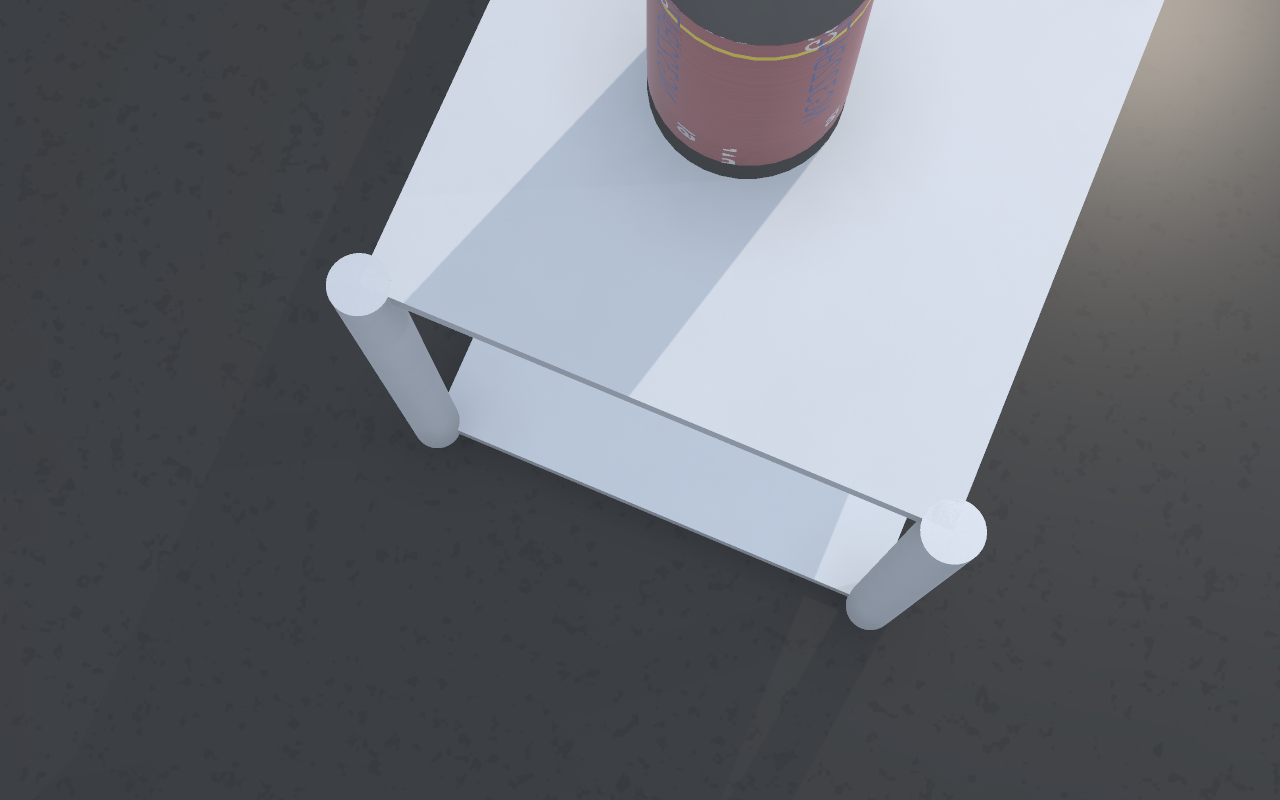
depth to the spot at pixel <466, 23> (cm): 97.6
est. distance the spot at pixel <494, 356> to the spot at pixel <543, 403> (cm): 3.1
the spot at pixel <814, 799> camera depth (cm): 90.5
